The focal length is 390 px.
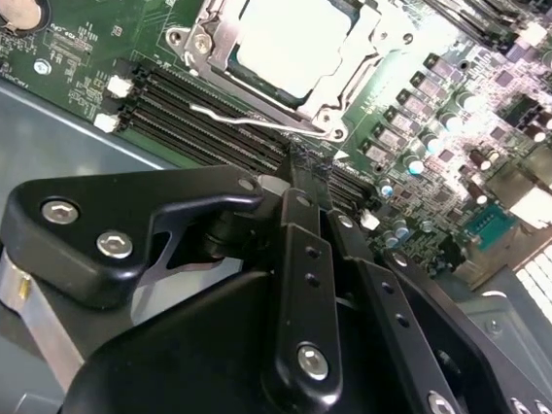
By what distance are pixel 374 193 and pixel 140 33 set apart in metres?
0.146

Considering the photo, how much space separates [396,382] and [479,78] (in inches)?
6.77

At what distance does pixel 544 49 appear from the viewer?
0.594 feet

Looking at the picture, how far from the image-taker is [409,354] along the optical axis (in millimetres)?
74

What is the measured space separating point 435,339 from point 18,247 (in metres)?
0.095

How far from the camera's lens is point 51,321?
68 mm

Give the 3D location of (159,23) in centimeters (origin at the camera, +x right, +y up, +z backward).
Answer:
(-5.4, 8.5, -17.7)

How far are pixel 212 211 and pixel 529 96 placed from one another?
7.10 inches

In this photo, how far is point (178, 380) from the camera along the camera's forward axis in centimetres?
5.8

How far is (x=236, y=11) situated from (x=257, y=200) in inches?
4.02

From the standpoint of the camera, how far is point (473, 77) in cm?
18.9

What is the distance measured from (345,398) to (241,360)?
0.063ft

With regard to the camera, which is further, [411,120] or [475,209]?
[475,209]

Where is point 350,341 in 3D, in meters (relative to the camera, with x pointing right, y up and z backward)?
(0.016, -0.028, -0.081)

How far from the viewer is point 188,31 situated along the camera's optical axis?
0.177 m

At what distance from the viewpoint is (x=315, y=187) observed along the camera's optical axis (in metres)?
0.140

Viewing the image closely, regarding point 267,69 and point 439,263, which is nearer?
point 267,69

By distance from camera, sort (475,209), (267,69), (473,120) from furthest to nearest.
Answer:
(475,209) > (473,120) > (267,69)

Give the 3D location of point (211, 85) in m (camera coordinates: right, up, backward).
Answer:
(-0.032, 0.061, -0.191)

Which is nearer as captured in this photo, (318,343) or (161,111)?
(318,343)

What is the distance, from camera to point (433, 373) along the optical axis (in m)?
0.072

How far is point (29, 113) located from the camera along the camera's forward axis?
186 mm

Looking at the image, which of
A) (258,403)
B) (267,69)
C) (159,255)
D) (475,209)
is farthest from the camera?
(475,209)
